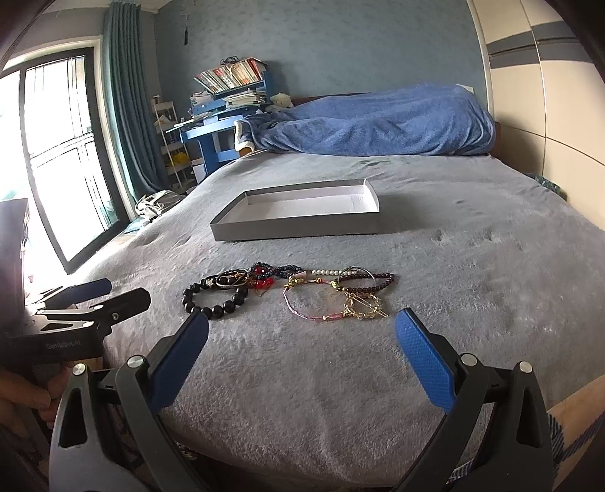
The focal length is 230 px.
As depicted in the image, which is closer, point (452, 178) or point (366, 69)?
point (452, 178)

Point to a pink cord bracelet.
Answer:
[303,307]

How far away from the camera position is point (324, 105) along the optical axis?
1230 millimetres

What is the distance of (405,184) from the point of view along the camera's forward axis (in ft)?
1.809

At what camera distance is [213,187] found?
2.460 feet

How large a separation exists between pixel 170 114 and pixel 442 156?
2.415 metres

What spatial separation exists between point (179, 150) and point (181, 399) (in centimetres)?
250.5

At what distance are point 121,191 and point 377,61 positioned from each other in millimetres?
2509

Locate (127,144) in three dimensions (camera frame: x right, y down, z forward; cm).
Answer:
(-150.3, -90.9, 146.2)

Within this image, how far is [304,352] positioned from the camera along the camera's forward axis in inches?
7.62

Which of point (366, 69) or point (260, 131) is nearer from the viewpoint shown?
point (260, 131)

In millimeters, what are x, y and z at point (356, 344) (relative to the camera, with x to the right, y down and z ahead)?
(52, 87, 194)

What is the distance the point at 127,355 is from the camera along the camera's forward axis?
200mm

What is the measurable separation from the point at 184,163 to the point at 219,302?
232.8 cm

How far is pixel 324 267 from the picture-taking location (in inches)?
12.11

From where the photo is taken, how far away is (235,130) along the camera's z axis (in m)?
1.170

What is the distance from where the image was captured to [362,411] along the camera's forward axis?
0.139 metres

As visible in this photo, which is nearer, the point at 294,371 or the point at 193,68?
the point at 294,371
